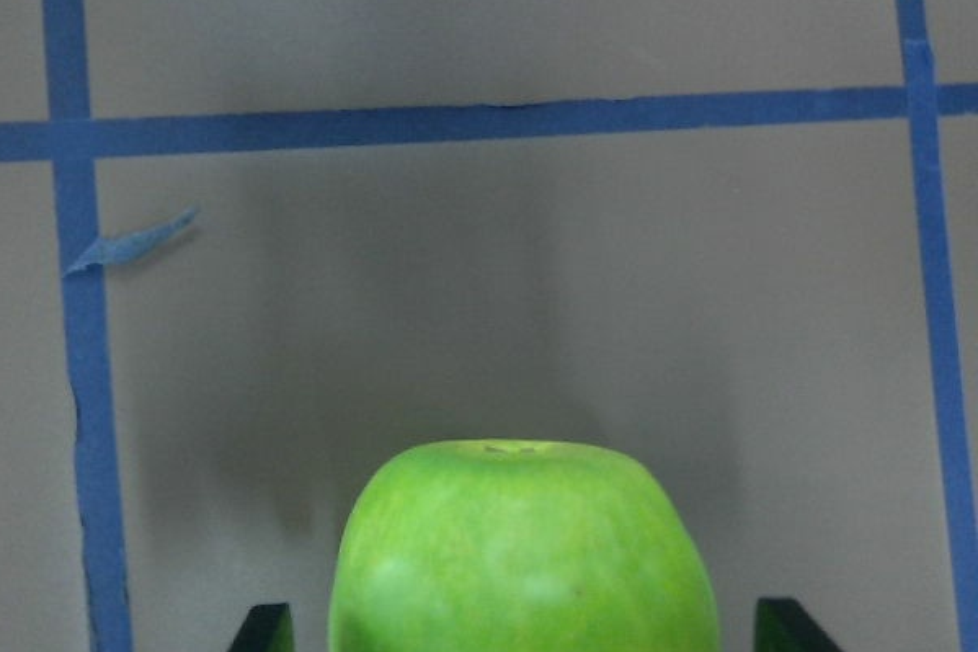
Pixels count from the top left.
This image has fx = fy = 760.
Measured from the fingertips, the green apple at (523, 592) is 1.9 centimeters away.
